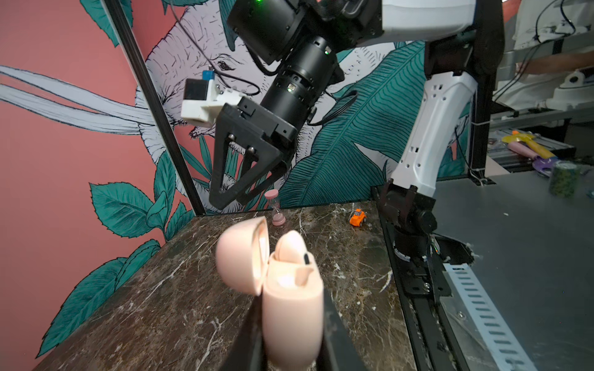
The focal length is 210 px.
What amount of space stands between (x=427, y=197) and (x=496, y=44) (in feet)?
0.789

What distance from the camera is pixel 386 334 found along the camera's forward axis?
1.058 ft

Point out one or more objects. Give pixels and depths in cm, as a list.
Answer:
- seated earbud (289,246): 8.6 cm

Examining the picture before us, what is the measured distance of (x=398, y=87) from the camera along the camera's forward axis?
59.7cm

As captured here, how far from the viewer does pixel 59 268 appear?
0.504 m

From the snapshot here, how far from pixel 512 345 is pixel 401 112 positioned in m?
0.521

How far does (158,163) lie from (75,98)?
282 mm

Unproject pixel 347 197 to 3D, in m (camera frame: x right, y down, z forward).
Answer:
(0.207, 0.062, 0.762)

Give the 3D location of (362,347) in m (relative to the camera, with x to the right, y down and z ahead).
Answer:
(0.109, 0.239, 0.316)

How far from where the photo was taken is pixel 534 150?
2.062 ft

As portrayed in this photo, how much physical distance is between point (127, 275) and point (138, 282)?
10.5 centimetres

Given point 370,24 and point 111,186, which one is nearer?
point 370,24

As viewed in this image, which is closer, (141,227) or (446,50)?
(446,50)

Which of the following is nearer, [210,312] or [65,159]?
[210,312]

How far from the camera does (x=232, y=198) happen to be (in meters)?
0.198

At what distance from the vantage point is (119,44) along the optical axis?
0.704m

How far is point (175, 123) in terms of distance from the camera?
2.672 ft

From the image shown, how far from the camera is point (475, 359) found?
0.273 metres
